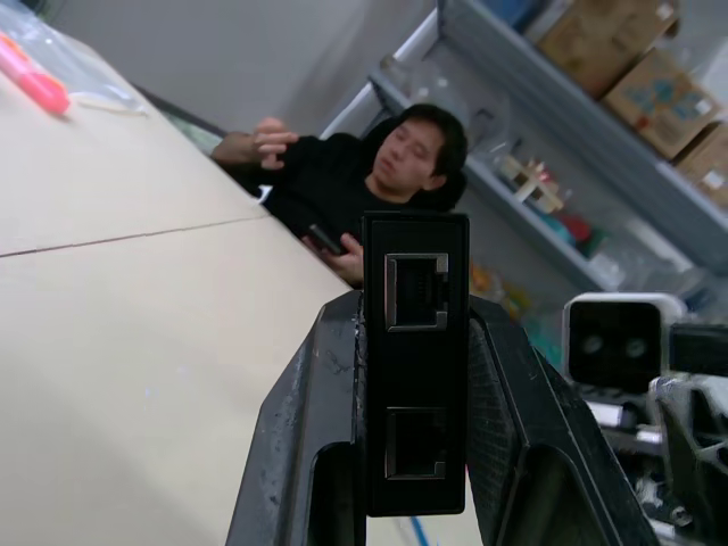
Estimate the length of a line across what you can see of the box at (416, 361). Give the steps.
Actual size ~ 5.5 cm
Endpoints: (416, 214), (416, 514)
Size in pixels = 514 - 214 = 300 px
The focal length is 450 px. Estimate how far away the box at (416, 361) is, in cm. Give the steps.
Distance = focal length * actual size / size in pixels = 450 * 5.5 / 300 = 8.2 cm
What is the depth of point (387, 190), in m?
1.06
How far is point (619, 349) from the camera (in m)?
0.18
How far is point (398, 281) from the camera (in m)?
0.08
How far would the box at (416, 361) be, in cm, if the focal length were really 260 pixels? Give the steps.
Distance = focal length * actual size / size in pixels = 260 * 5.5 / 300 = 4.8 cm
